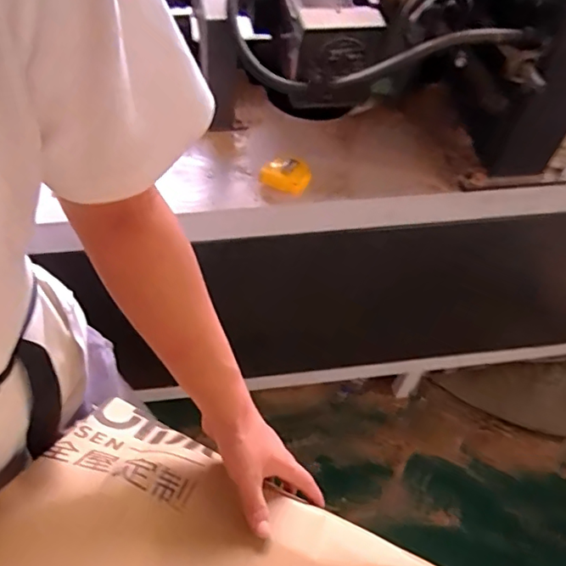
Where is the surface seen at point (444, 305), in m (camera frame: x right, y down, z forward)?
(0.474, 0.072, 1.626)

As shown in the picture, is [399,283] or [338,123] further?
[399,283]

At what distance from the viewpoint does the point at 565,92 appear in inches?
36.16

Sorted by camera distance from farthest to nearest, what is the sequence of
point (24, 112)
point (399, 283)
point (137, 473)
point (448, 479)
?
point (399, 283), point (448, 479), point (137, 473), point (24, 112)

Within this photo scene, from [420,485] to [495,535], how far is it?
23.6cm

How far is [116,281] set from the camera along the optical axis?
1.525 ft

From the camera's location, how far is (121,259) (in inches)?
17.68

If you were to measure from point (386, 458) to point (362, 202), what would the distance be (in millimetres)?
830

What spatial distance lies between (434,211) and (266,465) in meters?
0.61

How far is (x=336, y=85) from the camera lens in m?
0.87

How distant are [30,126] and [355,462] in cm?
136.2

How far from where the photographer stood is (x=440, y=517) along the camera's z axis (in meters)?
1.38

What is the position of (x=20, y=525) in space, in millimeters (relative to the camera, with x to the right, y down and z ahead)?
(-223, 206, 423)

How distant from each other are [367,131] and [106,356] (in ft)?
2.15

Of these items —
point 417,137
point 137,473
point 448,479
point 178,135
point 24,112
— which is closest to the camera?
point 24,112

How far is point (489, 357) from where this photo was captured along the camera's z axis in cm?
149.8

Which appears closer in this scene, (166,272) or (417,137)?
(166,272)

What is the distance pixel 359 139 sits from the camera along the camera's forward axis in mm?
1027

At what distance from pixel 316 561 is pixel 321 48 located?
0.70m

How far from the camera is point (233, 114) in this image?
101.9 cm

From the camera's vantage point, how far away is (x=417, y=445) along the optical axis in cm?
149.7

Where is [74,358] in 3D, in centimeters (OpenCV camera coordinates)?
(-23.6, 8.6, 58.3)

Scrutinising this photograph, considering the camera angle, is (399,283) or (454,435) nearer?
(454,435)
